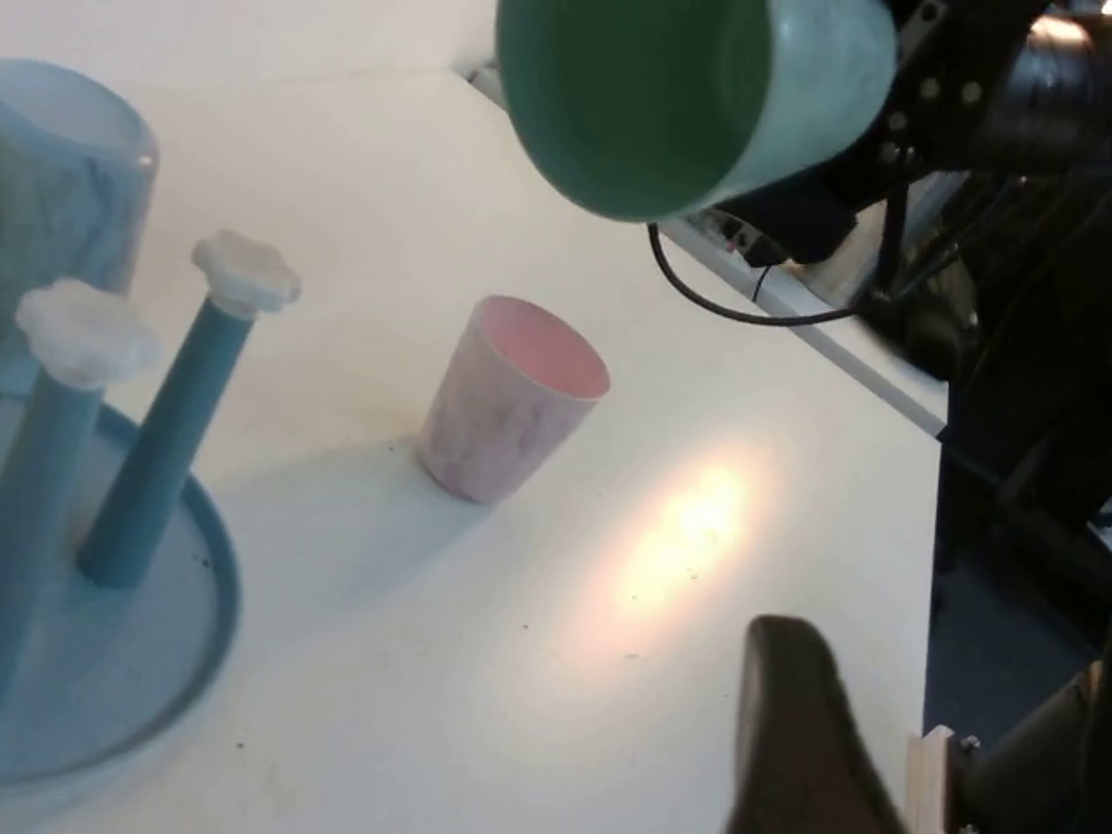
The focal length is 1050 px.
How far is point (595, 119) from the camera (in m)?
0.271
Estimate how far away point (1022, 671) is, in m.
2.252
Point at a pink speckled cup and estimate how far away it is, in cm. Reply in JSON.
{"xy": [527, 377], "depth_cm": 50.8}
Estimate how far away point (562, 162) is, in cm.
26.2
